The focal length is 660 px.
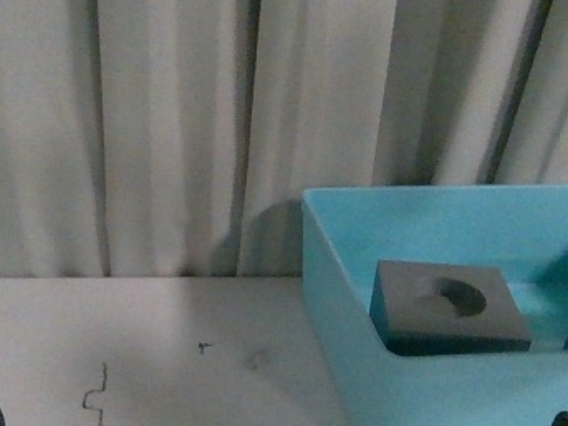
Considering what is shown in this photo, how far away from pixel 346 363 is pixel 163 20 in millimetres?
278

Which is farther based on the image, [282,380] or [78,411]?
[282,380]

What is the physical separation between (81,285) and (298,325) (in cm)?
20.0

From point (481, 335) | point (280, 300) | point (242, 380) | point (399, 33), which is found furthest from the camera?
point (280, 300)

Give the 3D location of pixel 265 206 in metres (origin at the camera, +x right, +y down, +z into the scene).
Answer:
(-0.017, -0.005, 0.583)

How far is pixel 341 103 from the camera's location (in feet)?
1.783

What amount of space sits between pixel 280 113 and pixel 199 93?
2.59 inches

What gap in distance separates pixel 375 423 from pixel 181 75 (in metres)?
0.293

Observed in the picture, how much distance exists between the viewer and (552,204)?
62.1 cm

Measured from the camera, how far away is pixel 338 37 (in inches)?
20.26

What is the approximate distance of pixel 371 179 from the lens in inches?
23.68

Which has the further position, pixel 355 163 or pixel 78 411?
pixel 355 163

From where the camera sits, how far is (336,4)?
502mm

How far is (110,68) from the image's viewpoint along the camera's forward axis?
1.628 ft

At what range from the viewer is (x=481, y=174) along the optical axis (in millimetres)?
618

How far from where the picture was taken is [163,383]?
478 mm

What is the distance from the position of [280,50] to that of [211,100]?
0.218 feet

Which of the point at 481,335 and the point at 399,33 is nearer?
the point at 481,335

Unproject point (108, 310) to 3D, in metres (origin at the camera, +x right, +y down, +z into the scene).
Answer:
(-0.152, 0.084, 0.556)

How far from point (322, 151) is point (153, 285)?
0.192 metres

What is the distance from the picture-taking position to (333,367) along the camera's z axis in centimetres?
49.7

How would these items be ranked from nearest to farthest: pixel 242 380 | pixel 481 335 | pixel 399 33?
pixel 481 335 → pixel 242 380 → pixel 399 33

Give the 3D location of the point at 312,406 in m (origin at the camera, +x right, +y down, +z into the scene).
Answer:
(0.020, 0.140, 0.471)
